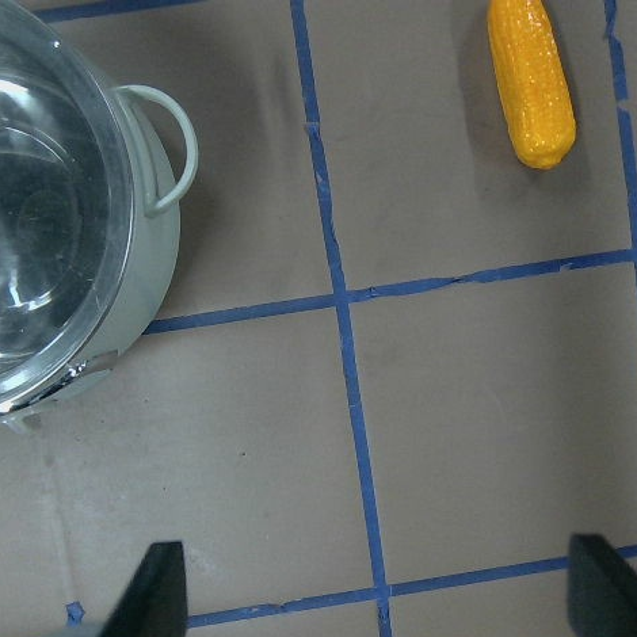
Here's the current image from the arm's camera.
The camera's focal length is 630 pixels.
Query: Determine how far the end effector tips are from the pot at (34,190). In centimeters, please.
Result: 37.2
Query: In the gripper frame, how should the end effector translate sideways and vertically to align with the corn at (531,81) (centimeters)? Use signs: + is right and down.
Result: 13.2, -20.2
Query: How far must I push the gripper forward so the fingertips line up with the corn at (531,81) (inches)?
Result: 11.7
